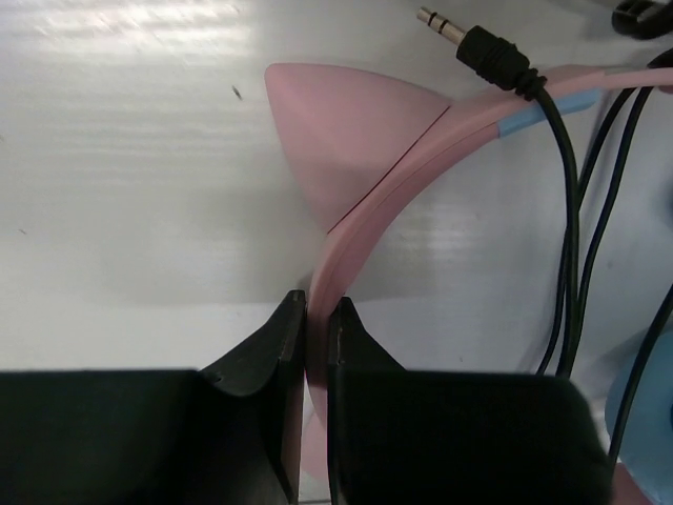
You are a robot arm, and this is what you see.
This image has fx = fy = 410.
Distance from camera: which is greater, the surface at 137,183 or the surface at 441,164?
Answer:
surface at 137,183
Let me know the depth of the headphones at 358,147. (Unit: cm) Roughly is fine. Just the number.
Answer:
11
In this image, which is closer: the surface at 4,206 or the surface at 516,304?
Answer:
surface at 4,206
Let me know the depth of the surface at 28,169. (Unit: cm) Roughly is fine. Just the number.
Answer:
13
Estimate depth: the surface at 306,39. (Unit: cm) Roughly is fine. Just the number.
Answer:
11
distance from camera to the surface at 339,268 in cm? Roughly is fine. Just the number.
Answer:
12
